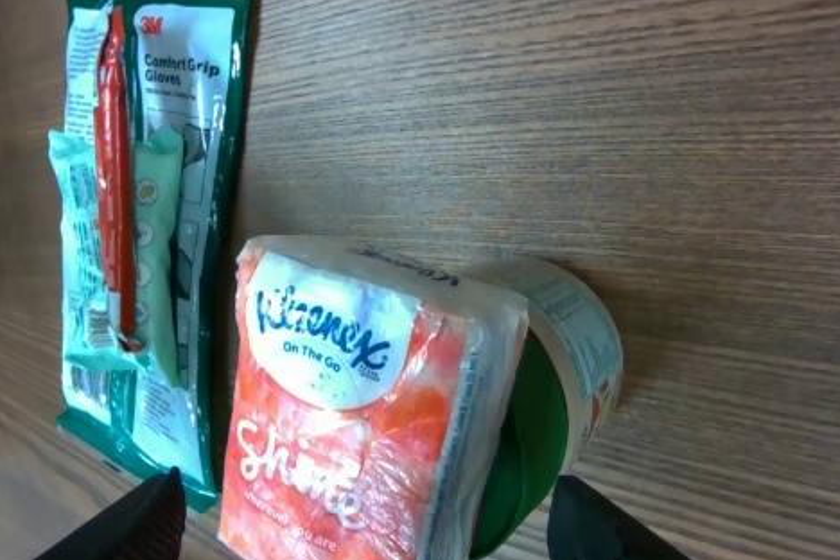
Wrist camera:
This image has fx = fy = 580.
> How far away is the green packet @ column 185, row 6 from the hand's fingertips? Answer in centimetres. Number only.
24.6
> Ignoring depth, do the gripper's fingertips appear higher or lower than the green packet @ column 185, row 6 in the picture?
lower
